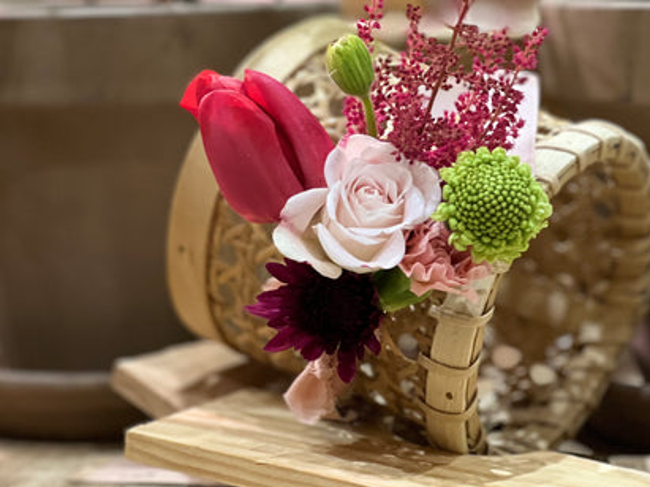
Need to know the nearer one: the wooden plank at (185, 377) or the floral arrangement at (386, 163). The floral arrangement
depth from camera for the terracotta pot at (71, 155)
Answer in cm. 72.7cm
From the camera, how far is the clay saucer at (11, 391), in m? 0.731m
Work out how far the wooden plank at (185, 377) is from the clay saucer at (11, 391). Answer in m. 0.085m
